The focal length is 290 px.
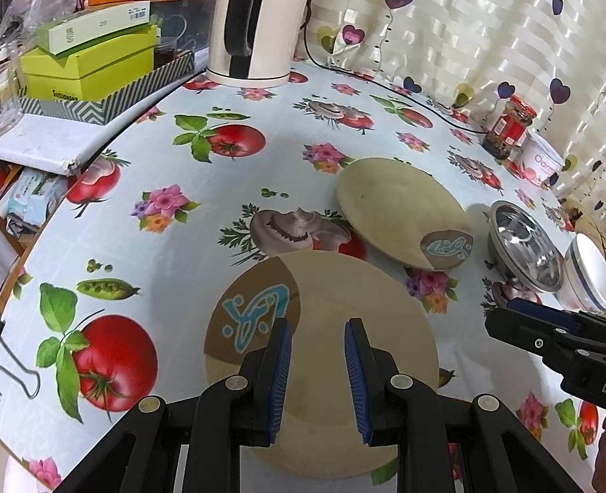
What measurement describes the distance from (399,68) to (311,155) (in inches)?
15.92

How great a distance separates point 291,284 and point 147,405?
134 mm

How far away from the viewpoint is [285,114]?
1.174 ft

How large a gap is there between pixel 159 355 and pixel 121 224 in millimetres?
119

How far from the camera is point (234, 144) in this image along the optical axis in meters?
0.296

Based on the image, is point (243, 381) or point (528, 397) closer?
point (243, 381)

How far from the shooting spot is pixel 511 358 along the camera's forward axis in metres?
0.205

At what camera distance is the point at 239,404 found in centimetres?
7.2

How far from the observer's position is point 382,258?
243 millimetres

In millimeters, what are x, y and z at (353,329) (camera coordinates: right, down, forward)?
(19, 32, 107)

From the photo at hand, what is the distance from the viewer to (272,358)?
9.2 cm

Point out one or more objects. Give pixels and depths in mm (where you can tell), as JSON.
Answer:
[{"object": "white kettle", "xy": [256, 28], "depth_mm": 319}, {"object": "steel bowl", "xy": [526, 247], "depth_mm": 281}, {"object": "white bowl", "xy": [591, 275]}]

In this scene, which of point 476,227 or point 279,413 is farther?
point 476,227

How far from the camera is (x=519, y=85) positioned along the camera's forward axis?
429 mm

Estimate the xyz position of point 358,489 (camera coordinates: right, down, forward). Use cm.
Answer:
(3.2, 15.0, 12.9)

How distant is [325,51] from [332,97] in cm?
18.7

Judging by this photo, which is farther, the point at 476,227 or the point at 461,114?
the point at 461,114

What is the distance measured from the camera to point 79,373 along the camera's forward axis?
5.32 inches
